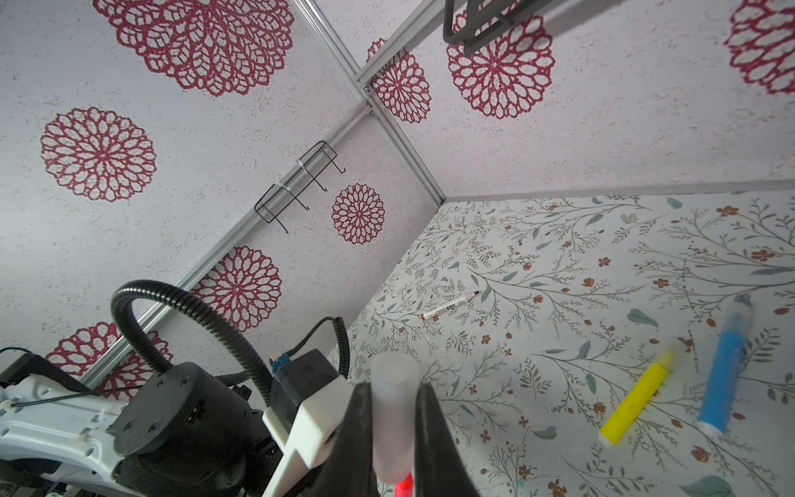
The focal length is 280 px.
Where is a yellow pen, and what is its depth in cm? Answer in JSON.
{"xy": [652, 378], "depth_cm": 29.3}
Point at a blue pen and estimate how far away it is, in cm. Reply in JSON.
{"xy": [719, 396], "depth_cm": 25.6}
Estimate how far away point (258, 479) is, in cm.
19.7
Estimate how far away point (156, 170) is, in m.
0.599
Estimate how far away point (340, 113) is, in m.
0.784
